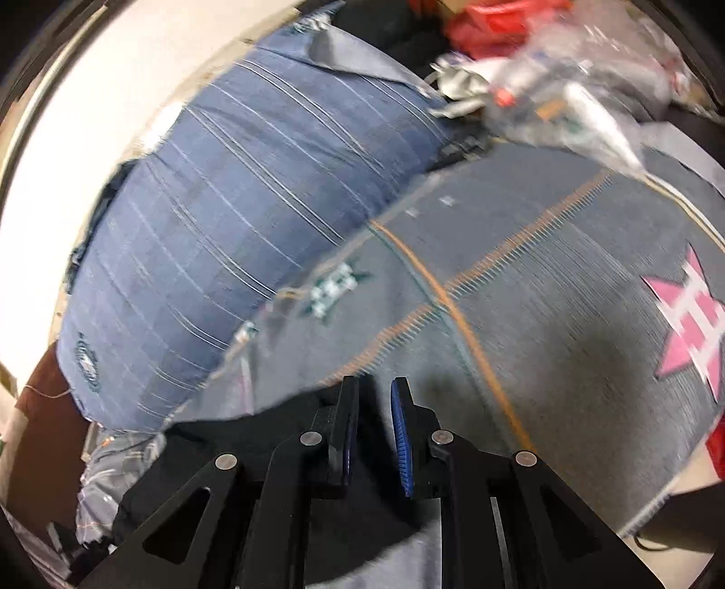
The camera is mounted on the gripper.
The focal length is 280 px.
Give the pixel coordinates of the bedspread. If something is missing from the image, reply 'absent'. (x=566, y=317)
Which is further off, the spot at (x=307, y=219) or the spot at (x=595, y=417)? Probably the spot at (x=307, y=219).
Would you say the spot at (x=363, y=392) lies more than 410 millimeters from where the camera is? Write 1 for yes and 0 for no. 0
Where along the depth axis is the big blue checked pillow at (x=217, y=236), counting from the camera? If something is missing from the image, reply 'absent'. Around 431 millimeters.
